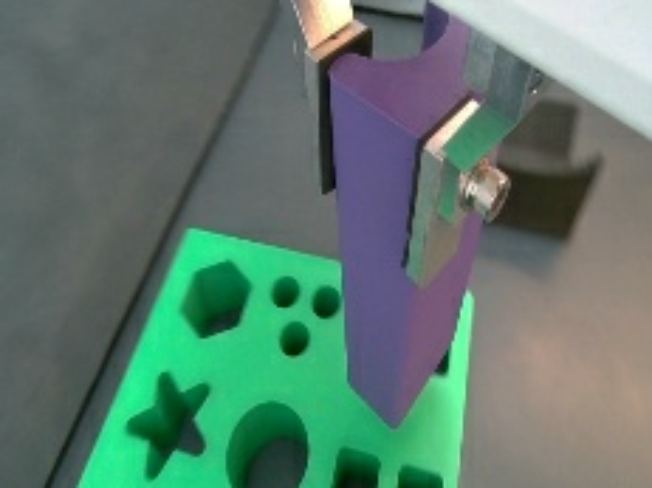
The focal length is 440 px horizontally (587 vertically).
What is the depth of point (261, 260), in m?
0.345
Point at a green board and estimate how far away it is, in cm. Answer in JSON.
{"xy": [238, 359], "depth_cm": 31.0}
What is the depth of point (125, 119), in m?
0.401
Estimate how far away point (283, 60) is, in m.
0.535
